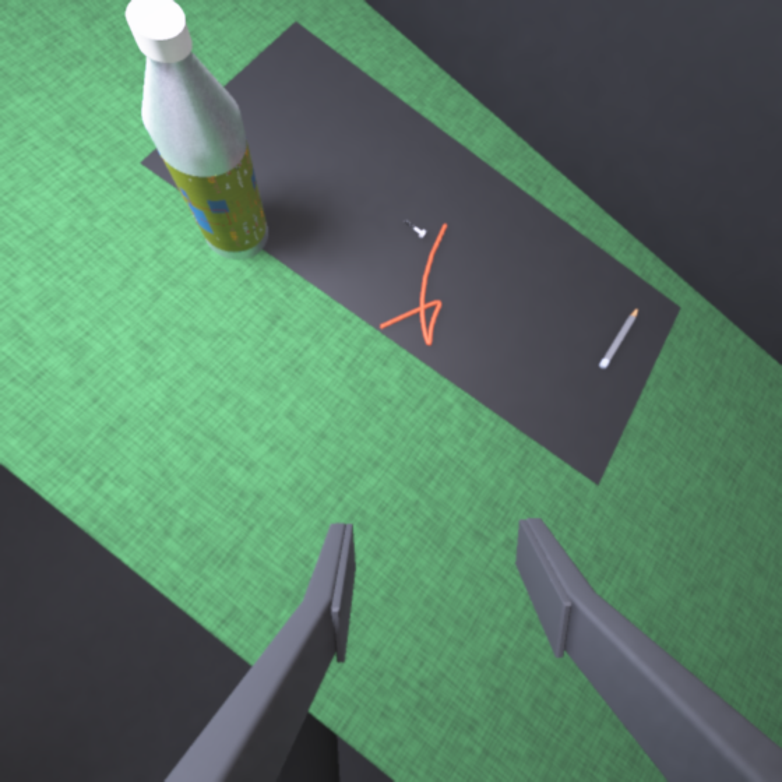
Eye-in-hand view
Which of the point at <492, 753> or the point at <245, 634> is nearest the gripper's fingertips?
point at <245, 634>
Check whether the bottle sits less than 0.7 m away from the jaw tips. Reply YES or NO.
YES
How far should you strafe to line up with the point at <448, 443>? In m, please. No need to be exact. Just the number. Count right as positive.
+0.05
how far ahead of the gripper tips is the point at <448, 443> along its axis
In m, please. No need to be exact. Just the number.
0.29
